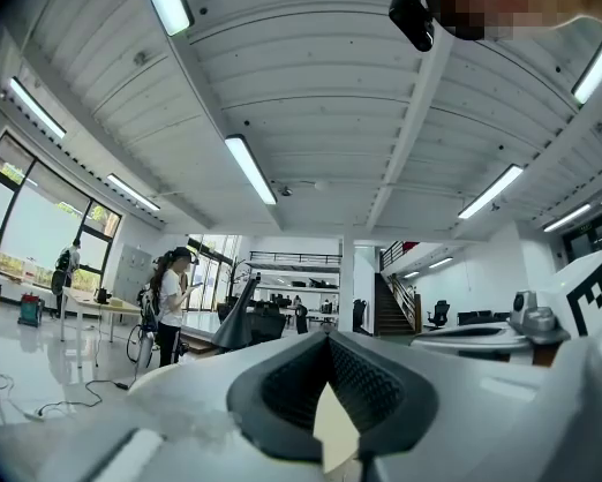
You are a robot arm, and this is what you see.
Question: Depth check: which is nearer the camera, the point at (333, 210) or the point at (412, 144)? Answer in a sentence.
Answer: The point at (412, 144) is the nearer one.

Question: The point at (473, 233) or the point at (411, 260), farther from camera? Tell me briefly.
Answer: Probably the point at (411, 260).

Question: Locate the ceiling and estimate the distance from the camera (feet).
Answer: (328, 83), 3.4 feet

